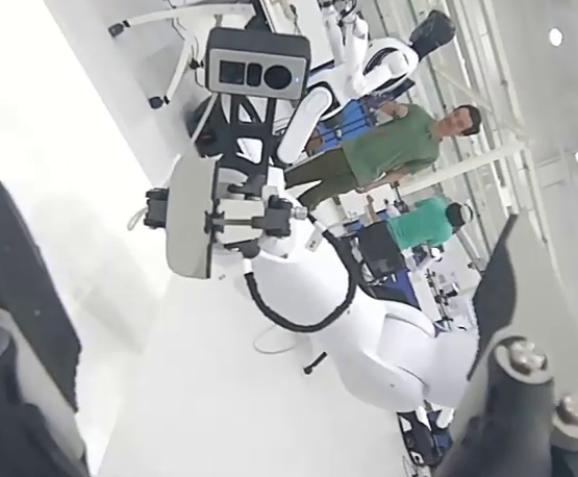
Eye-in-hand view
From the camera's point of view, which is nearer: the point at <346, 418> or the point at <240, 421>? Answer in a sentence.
The point at <240, 421> is closer to the camera.
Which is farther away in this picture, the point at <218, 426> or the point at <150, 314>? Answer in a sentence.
The point at <218, 426> is farther.
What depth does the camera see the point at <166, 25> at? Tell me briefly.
9.9 feet.
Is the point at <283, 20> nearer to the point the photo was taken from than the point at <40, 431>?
No.
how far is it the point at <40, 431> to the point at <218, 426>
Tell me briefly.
Close to 6.9 feet.
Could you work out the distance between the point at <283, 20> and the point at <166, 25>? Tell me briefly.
Straight line: 3.6 feet.
